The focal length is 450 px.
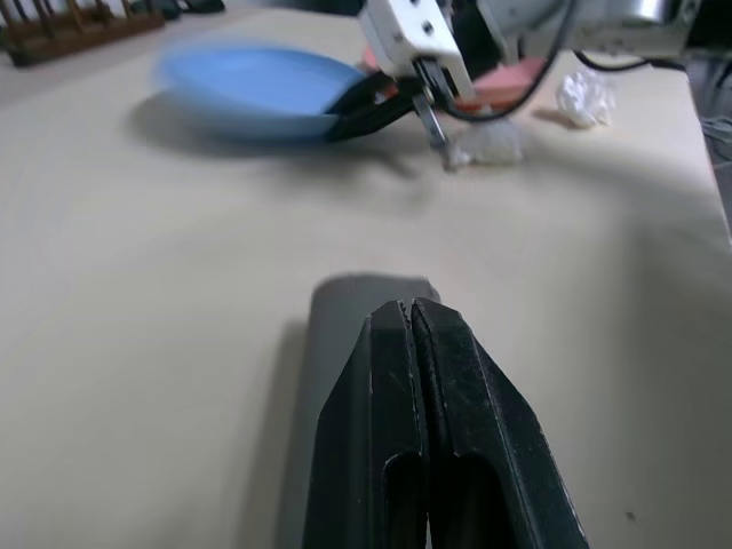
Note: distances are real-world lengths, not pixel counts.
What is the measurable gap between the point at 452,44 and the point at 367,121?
0.086m

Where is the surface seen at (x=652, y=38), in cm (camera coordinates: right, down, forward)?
(18.3, -15.5, 28.9)

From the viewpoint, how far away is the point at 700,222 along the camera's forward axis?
0.985 ft

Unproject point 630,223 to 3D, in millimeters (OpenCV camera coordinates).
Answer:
(172, -35, 295)

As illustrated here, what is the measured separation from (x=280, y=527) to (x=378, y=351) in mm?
110

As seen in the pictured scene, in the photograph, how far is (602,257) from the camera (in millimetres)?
266

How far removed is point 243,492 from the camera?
15.7 cm

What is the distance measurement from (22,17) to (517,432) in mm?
753

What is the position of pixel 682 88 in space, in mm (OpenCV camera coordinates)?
(345, -208, 492)

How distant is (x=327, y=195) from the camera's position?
1.006ft

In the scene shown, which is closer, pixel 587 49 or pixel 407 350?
pixel 407 350

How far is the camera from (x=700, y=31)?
0.922 feet

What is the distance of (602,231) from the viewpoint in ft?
0.942

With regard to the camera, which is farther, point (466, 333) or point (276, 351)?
point (276, 351)

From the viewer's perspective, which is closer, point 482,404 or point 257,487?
point 482,404

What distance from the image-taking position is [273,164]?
1.099 ft

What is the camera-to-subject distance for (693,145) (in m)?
0.386

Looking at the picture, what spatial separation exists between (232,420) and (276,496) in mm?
37

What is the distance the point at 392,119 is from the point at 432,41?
0.075m

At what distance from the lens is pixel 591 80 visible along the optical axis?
0.408m

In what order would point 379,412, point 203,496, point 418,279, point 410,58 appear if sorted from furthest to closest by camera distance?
point 410,58
point 418,279
point 203,496
point 379,412

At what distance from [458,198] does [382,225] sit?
62mm

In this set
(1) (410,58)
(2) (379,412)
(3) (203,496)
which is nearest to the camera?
(2) (379,412)
